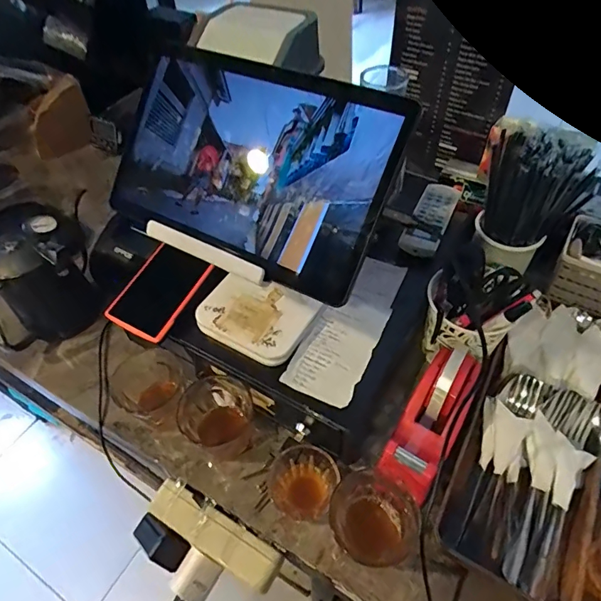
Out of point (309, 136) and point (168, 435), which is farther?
point (168, 435)

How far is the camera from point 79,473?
4.707ft

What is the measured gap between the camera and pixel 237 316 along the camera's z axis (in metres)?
0.47

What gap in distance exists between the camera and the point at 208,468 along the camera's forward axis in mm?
489

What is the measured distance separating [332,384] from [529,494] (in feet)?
0.74

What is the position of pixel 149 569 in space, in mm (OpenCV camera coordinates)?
(-416, 742, 1196)

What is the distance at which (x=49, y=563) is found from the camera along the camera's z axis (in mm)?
1323

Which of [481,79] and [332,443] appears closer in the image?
[332,443]

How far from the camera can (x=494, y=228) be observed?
558 mm

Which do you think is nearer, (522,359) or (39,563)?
(522,359)

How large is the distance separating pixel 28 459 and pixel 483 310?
149.3 centimetres

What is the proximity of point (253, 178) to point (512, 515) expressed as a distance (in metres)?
0.41

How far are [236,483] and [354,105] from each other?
15.60 inches

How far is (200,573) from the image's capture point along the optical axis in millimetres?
445

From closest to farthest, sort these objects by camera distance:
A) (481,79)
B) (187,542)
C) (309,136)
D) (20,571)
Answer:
1. (309,136)
2. (187,542)
3. (481,79)
4. (20,571)

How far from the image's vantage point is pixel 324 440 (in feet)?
1.53

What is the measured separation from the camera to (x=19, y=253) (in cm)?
53.4

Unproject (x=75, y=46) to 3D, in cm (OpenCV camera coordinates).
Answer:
(-58.0, -65.6, 111.8)

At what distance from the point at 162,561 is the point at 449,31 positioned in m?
0.82

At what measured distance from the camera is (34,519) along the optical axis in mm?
1360

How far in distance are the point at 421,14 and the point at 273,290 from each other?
0.53 meters

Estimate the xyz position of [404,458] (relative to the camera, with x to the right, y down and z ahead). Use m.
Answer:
(0.100, 0.151, 0.414)

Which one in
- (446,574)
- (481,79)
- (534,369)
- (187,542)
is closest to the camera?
(446,574)
